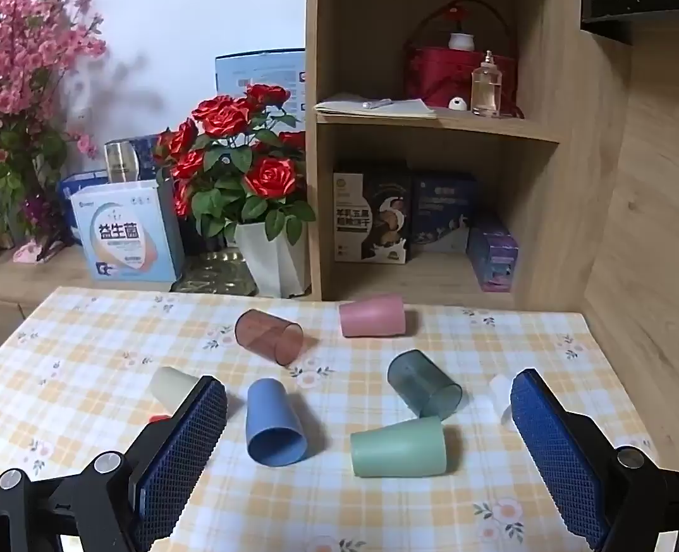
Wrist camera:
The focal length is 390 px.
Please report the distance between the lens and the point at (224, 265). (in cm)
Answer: The point at (224, 265) lies at roughly 94.3 cm from the camera.
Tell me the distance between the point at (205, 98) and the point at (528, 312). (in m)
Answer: A string stretched from the point at (205, 98) to the point at (528, 312) would measure 0.950 m.
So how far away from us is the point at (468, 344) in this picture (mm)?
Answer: The point at (468, 344) appears at a camera distance of 639 mm.
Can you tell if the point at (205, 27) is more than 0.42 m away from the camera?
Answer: Yes
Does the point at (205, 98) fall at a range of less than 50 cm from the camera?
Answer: No
